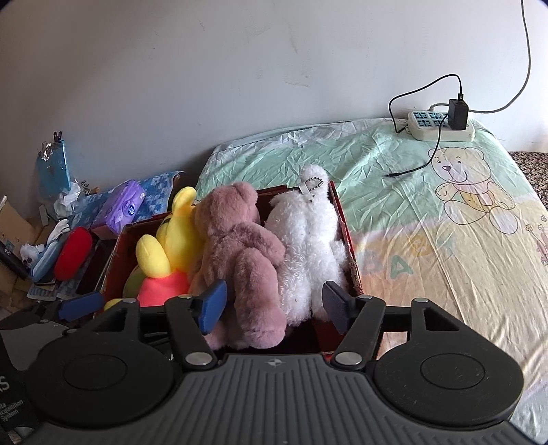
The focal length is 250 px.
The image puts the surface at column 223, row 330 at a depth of 197 mm.
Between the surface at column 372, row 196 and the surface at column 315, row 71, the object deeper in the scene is the surface at column 315, row 71.
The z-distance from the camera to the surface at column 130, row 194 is 563 mm.
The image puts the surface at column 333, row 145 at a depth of 545 mm.
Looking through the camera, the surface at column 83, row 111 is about 575 mm away.
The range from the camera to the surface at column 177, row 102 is 581 mm.
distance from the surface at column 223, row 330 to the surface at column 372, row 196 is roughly 336 mm
